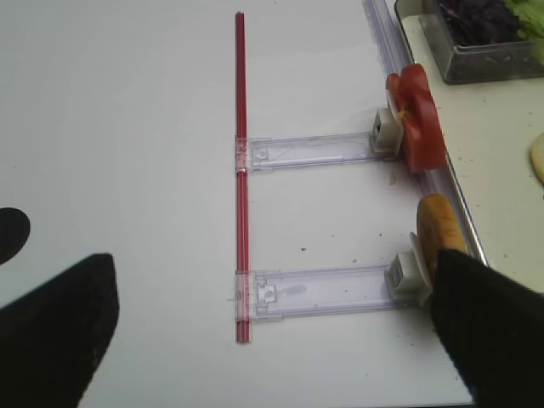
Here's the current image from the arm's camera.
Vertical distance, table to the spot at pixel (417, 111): 7.0 cm.
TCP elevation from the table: 21.2 cm.
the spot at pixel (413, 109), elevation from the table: 6.5 cm.
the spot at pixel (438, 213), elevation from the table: 9.1 cm.
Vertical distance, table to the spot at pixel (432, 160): 4.5 cm.
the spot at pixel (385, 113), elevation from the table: 4.6 cm.
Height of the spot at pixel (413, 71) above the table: 7.6 cm.
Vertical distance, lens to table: 32.9 cm.
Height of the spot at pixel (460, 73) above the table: 1.6 cm.
